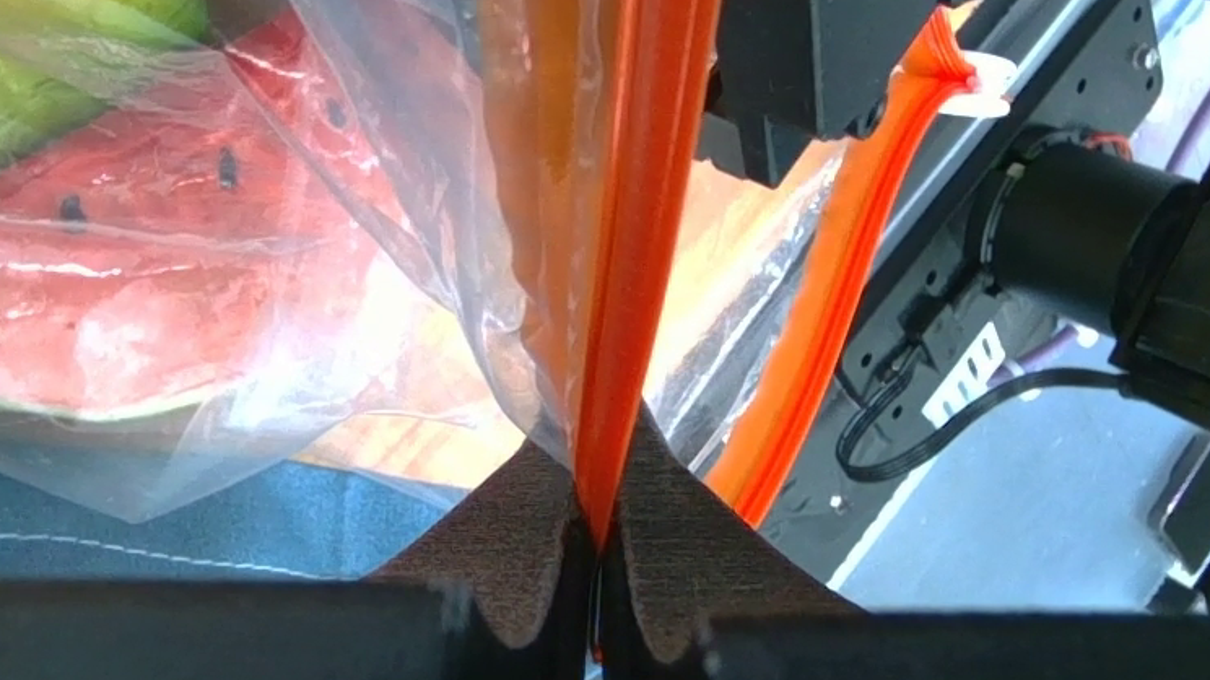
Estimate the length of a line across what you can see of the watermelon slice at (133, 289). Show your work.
True size ~ 4.6 cm
Endpoints: (60, 139), (189, 403)
Size in pixels = sqrt((189 - 60)**2 + (403 - 139)**2) = 294 px
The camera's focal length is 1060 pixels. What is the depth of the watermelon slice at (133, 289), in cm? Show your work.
Depth = focal length * true size / size in pixels = 1060 * 4.6 / 294 = 16.6 cm
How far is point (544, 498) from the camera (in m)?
0.097
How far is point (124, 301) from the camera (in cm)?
16.2
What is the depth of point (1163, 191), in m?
0.360
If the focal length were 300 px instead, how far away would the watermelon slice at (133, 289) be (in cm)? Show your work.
Depth = focal length * true size / size in pixels = 300 * 4.6 / 294 = 4.7 cm
